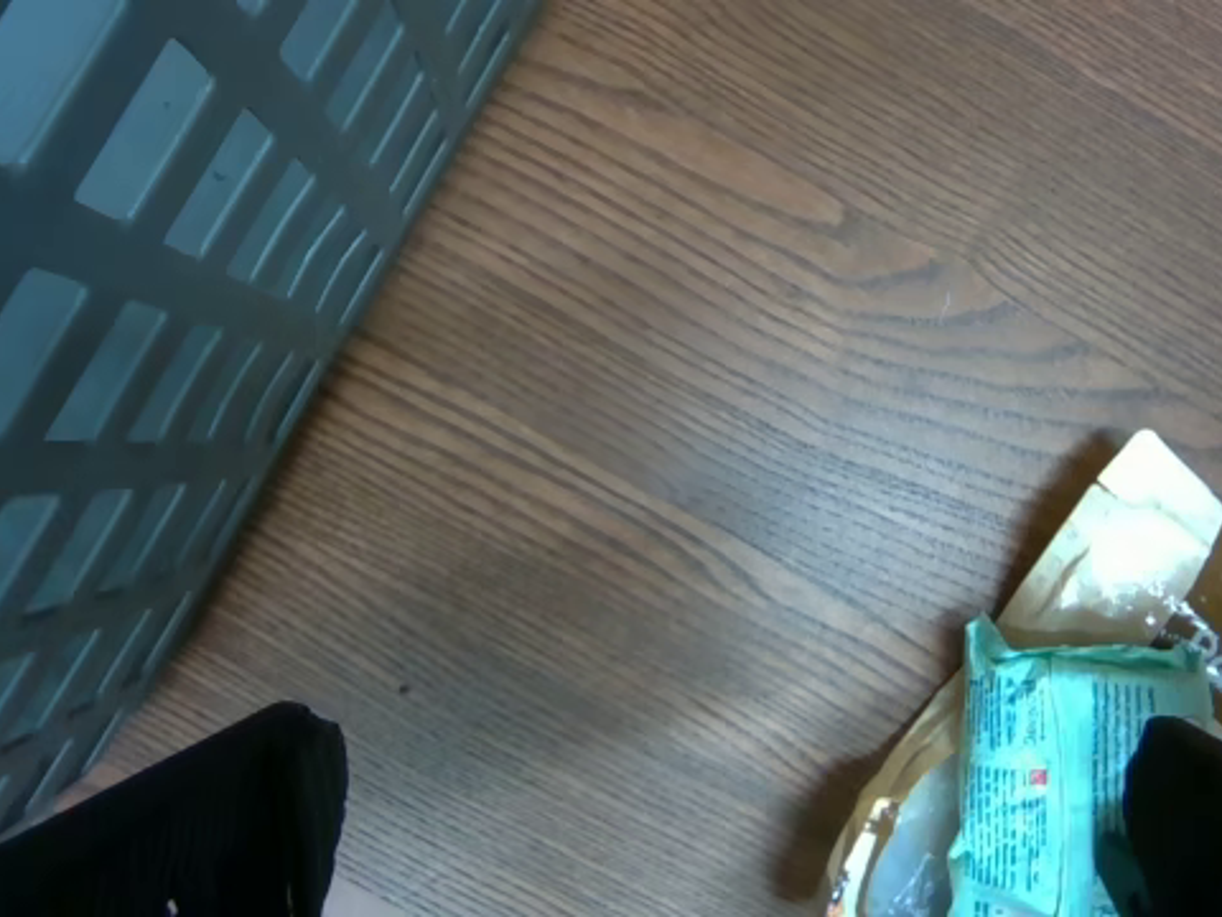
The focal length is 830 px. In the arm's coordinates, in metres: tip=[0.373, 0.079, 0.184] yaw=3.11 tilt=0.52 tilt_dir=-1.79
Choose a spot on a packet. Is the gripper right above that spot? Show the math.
Packet: at (1151, 576)
Spot straight below the gripper: (668, 586)
Offset right in the image ≈ 0.154 m
Offset up in the image ≈ 0.006 m
Image right, in the arm's axes = (cos(yaw), sin(yaw)) = (cos(3.11), sin(3.11)) = (-1.000, 0.032)
Image up, in the arm's axes = (-sin(yaw), cos(yaw)) = (-0.032, -1.000)
Move = offset right × image right + offset up × image up = 0.154 × (-1.000, 0.032) + 0.006 × (-0.032, -1.000) = (-0.154, -0.001) m
New position = tip + move = (0.373, 0.079) + (-0.154, -0.001) = (0.219, 0.078) m
Distance to move = √((-0.154)² + (-0.001)²) = 0.154 m
Lined up (within 0.02 m)? 0.154 ≥ 0.02, so no
